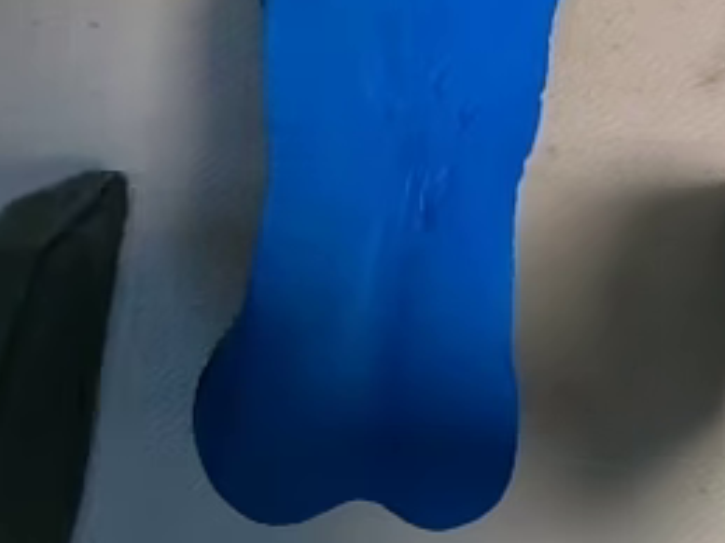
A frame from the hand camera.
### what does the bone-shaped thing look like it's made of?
smooth plastic or rubber

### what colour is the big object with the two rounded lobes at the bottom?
It's blue, getting darker toward the lobes.

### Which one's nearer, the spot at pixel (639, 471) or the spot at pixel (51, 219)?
The spot at pixel (51, 219)

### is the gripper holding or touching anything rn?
No, the dark finger at the left edge isn't touching anything in view.

